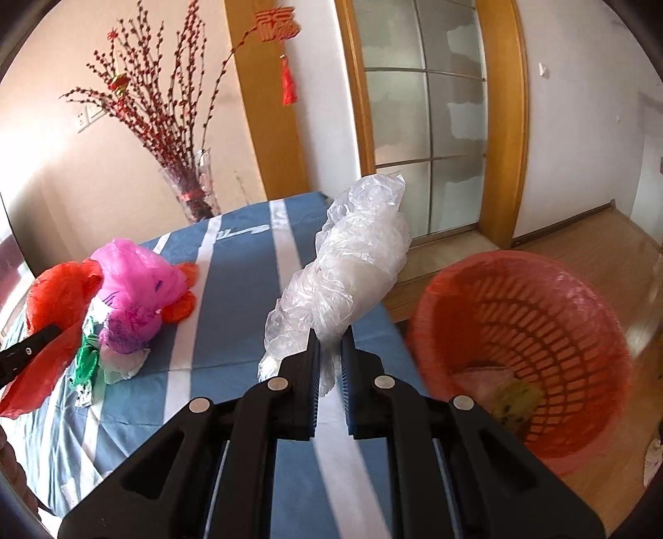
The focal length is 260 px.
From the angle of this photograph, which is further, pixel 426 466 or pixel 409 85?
pixel 409 85

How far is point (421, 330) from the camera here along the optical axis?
0.732 feet

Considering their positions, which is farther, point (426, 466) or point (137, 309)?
point (137, 309)

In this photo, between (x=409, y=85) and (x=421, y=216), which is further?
(x=421, y=216)

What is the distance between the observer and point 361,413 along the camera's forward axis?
0.224 ft

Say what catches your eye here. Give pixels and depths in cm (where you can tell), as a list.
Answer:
- red bag (54, 299)
- pink bag (133, 282): 22.7 cm
- glass door (427, 125)
- clear plastic bag (356, 265)
- orange-red slatted basket (580, 332)

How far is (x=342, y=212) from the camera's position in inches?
5.05

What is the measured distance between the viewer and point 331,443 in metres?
0.148

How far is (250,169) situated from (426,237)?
1.180 metres

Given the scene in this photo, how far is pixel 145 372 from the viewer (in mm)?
204

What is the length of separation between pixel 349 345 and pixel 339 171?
0.895 m

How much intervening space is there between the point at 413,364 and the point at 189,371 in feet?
0.672

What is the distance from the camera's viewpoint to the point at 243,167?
0.802m

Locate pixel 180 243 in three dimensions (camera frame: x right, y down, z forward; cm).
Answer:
(-28.8, -5.1, 43.0)

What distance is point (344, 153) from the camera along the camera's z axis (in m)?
0.865

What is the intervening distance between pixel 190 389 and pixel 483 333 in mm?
409

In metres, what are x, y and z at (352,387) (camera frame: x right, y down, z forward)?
(0.007, 0.039, 0.078)

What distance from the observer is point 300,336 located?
0.114 meters
